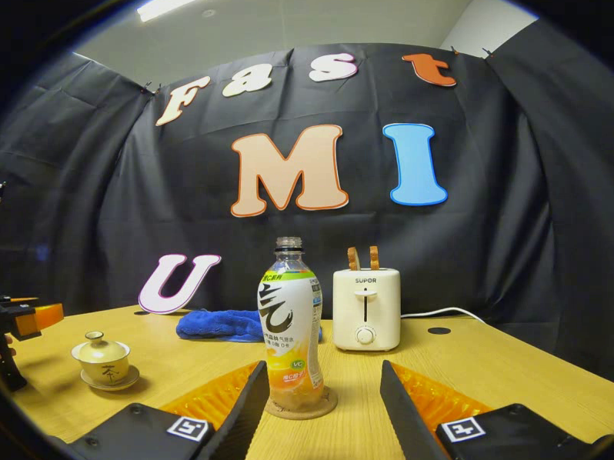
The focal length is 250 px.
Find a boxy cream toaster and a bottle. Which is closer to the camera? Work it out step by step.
Boxy cream toaster: at (366, 286), depth ≈ 43.0 cm
Bottle: at (288, 295), depth ≈ 21.6 cm
Compare the depths: 21.6 < 43.0
Answer: bottle
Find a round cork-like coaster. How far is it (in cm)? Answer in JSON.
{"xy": [325, 405], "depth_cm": 24.3}
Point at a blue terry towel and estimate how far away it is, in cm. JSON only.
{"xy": [223, 325], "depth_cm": 47.1}
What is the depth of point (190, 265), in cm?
81.2
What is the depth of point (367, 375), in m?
0.34
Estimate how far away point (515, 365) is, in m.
0.27
